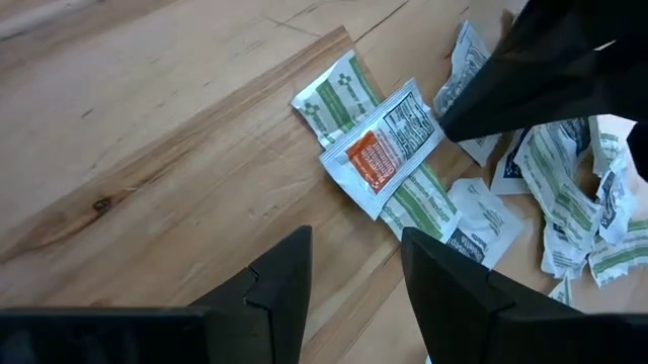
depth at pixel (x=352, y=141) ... 12.9 centimeters.
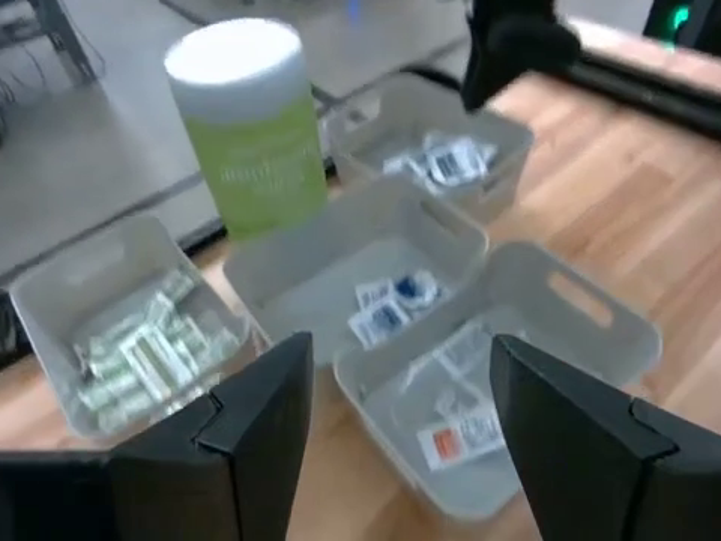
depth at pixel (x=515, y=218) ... 51.9 centimeters.
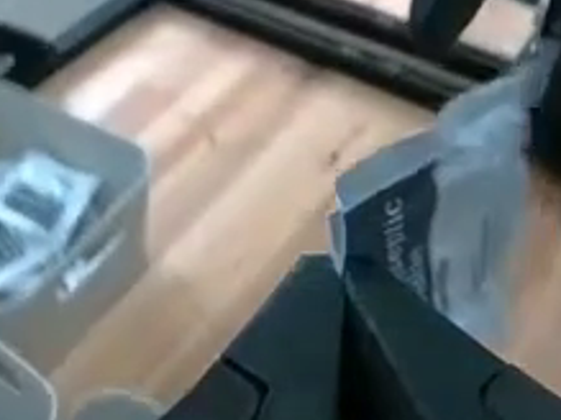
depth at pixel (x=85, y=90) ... 63.4 centimeters.
